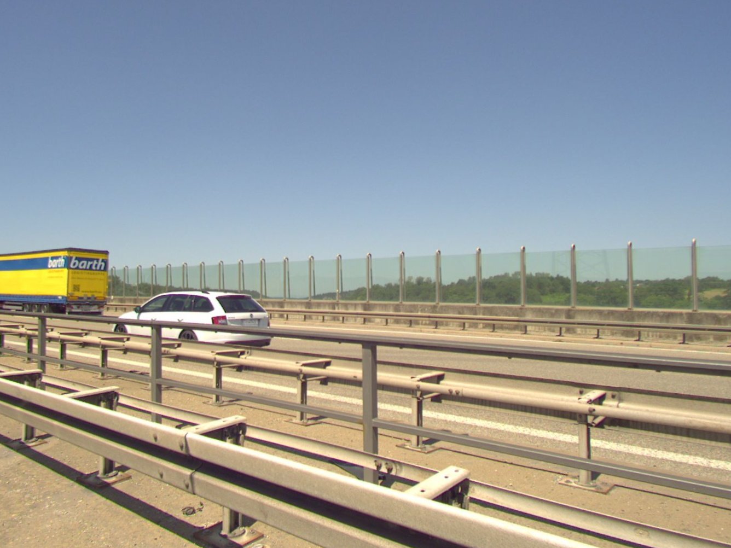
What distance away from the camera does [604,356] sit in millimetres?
15338

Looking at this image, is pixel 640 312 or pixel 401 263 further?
pixel 401 263

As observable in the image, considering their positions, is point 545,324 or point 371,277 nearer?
point 545,324

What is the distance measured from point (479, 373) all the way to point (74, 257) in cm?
2668

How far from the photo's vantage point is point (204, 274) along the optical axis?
120 ft

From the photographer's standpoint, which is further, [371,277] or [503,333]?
[371,277]

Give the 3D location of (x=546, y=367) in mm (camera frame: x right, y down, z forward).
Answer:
(3927, 1988, 12513)

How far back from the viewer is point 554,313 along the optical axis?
2312cm

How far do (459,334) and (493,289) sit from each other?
2.68 metres

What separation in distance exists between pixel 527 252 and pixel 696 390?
1456 centimetres

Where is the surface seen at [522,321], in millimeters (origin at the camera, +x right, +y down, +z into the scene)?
(6194, 1864, 22648)

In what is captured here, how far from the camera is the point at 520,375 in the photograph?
35.0 feet

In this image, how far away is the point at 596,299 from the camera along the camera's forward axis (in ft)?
73.4

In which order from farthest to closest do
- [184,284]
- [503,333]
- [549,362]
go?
1. [184,284]
2. [503,333]
3. [549,362]

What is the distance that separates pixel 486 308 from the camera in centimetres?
2473

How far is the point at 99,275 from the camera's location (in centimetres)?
2904

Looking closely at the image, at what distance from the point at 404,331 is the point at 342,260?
20785 millimetres

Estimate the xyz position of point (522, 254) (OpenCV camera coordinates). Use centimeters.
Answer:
(660, -81, 2401)

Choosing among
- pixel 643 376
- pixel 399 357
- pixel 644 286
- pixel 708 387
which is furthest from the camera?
pixel 644 286

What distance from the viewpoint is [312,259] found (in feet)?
101

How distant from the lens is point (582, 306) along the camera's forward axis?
891 inches

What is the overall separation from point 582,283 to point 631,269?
177cm

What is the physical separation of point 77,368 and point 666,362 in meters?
13.3
